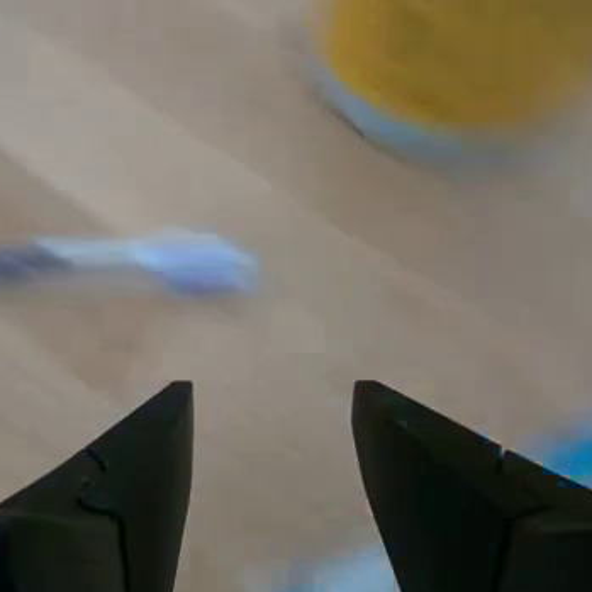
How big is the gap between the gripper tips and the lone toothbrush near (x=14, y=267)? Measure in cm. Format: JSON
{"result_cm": 12.9}
